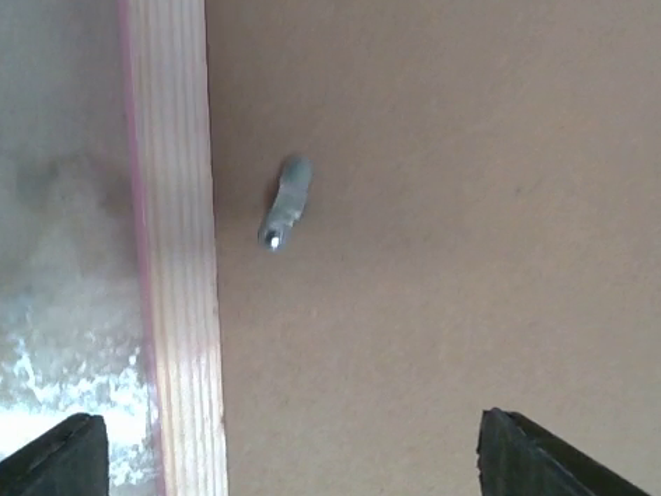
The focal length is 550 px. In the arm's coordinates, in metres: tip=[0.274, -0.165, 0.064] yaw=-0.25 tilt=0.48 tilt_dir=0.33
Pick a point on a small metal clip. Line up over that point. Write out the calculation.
Small metal clip: at (290, 201)
Going straight down, the gripper lands at: (220, 354)
Offset right in the image ≈ 0.019 m
Offset up in the image ≈ 0.037 m
Image right, in the arm's axes = (cos(yaw), sin(yaw)) = (cos(-0.25), sin(-0.25)) = (0.969, -0.247)
Image up, in the arm's axes = (-sin(yaw), cos(yaw)) = (0.247, 0.969)
Move = offset right · image right + offset up · image up = 0.019 · (0.969, -0.247) + 0.037 · (0.247, 0.969) = (0.028, 0.031) m
Goal = tip + move = (0.274, -0.165) + (0.028, 0.031) = (0.302, -0.134) m
Length of the move = √(0.028² + 0.031²) = 0.042 m
Lined up already (within 0.02 m)? 0.042 ≥ 0.02, so no
